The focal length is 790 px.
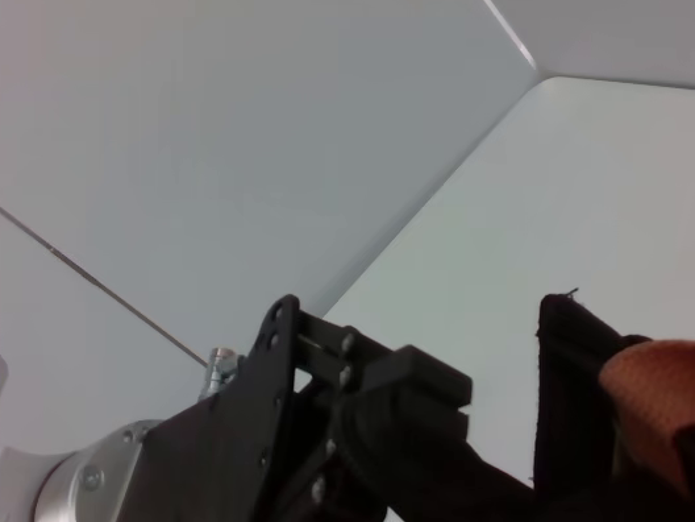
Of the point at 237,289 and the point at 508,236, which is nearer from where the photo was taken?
the point at 508,236

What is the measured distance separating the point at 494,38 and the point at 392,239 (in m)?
0.21

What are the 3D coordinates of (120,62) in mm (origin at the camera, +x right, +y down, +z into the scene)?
(-176, -153, 618)

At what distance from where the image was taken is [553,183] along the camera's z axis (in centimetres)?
61.9

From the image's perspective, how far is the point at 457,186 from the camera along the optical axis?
0.72 meters

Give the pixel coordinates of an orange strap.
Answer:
(694, 382)

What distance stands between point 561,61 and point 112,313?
449mm

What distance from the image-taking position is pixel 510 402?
1.619ft

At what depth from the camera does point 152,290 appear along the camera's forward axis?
68.5 centimetres

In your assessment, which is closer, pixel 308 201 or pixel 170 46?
pixel 170 46

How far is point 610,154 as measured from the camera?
0.59 meters

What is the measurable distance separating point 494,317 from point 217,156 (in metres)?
0.27

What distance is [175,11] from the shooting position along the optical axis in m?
0.62

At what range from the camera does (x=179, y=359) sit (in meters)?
0.71

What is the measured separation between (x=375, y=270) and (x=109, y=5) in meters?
0.31

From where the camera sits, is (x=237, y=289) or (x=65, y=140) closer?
(x=65, y=140)

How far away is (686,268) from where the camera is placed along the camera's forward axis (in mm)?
472

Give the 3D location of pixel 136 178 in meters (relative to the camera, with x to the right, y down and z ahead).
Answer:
(-0.172, -0.067, 0.651)
